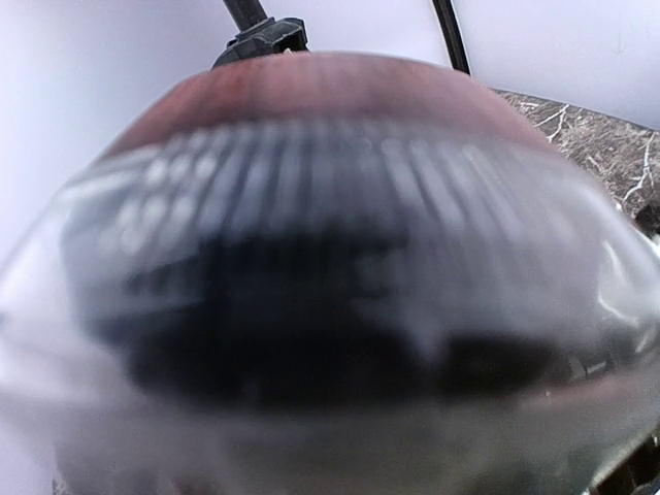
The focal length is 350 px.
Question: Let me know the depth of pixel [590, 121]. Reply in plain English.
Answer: Pixel [590, 121] sits 17.5 inches from the camera.

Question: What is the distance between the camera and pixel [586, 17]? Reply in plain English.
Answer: The distance from the camera to pixel [586, 17] comes out to 15.8 inches.

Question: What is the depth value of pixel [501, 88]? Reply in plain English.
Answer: In this image, the depth of pixel [501, 88] is roughly 27.7 inches.

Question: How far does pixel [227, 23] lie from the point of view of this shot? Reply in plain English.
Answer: Pixel [227, 23] is at a depth of 19.4 inches.

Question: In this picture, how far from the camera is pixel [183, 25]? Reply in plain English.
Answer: From the viewpoint of this photo, pixel [183, 25] is 18.2 inches away.

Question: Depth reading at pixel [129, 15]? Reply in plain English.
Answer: The estimated depth of pixel [129, 15] from the camera is 16.3 inches.

